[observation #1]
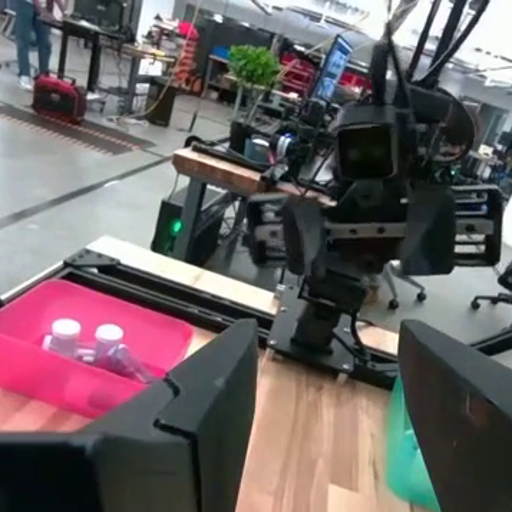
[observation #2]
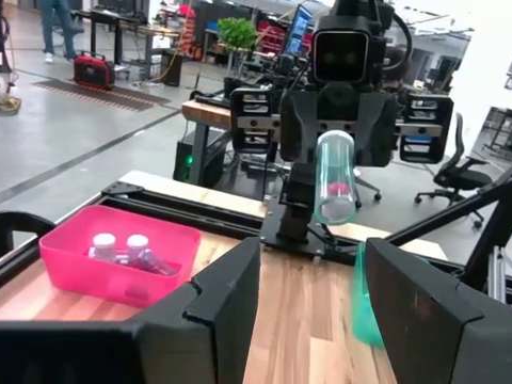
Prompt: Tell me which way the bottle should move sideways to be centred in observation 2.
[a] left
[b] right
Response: [a] left

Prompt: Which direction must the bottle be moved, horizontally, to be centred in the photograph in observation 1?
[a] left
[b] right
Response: [b] right

